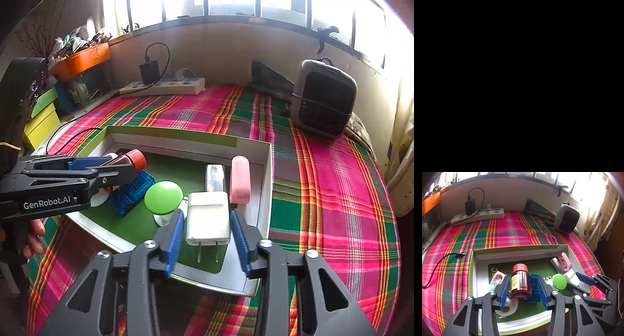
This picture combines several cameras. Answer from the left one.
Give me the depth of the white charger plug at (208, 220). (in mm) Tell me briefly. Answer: Depth: 113 mm.
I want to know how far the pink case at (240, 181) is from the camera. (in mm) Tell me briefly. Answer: Roughly 144 mm from the viewpoint.
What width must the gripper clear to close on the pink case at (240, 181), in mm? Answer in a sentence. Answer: It's about 19 mm across.
